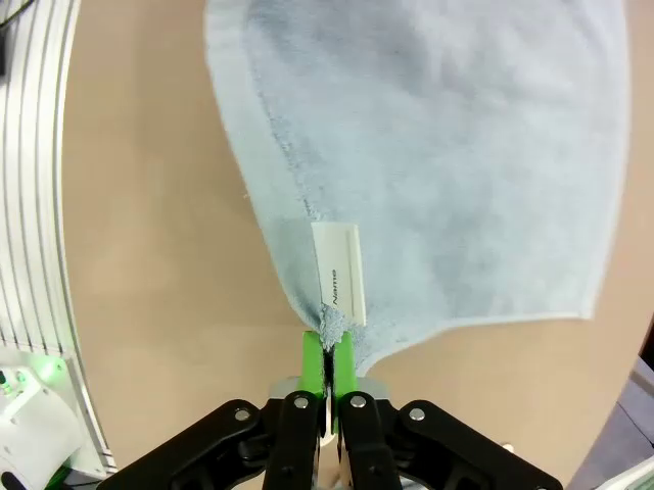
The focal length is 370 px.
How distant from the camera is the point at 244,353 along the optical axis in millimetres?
266

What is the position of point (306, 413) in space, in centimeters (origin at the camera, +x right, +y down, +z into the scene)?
(-0.6, 4.4, 9.5)

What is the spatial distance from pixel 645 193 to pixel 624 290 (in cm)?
10.2

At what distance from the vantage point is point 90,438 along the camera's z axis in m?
0.43

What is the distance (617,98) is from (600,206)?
0.333ft

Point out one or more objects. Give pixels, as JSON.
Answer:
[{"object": "white fabric label", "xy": [339, 270]}]

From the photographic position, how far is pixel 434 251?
25.0cm

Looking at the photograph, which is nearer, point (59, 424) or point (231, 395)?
point (231, 395)

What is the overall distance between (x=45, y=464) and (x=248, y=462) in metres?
0.47

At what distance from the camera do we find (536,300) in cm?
28.0

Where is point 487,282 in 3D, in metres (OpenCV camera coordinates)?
(0.122, 0.023, 0.268)

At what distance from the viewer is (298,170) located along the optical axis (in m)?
0.21

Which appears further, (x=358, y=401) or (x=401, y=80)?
(x=401, y=80)

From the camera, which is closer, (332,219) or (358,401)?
(358,401)

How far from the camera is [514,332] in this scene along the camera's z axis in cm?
28.7

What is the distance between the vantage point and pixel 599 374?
32.5cm

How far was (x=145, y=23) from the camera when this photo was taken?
0.19m

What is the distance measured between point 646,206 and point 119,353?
0.50 meters
